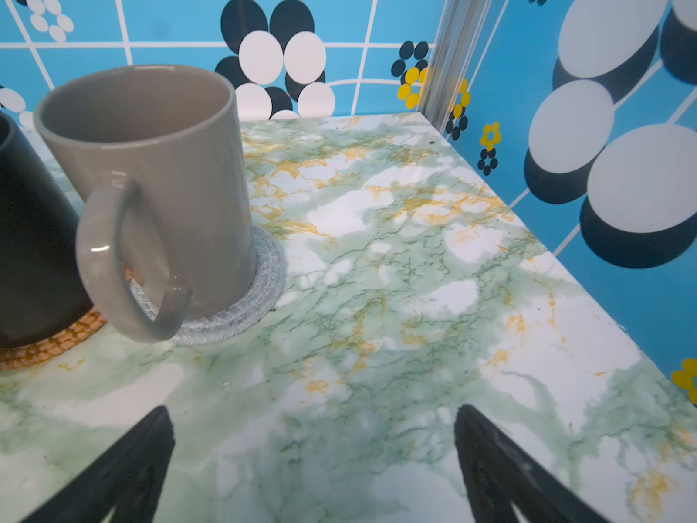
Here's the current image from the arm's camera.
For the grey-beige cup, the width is 2.8 in.
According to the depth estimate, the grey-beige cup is 6.5 in from the camera.
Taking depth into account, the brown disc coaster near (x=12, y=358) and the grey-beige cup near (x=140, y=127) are 5.7 in apart.
